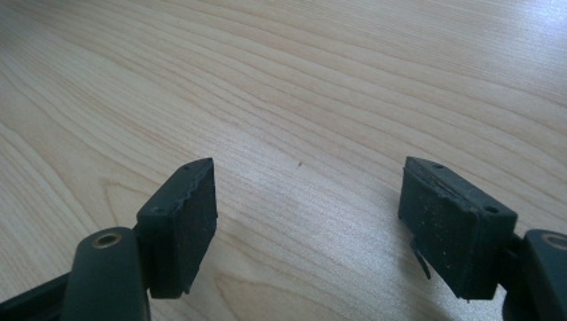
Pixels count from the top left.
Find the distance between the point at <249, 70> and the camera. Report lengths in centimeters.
15.9 cm

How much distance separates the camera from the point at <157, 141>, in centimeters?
14.1 cm

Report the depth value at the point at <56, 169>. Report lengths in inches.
5.5 in

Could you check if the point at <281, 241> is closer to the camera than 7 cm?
nope

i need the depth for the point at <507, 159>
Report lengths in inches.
4.4 in

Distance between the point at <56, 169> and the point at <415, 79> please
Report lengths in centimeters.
17.9 cm

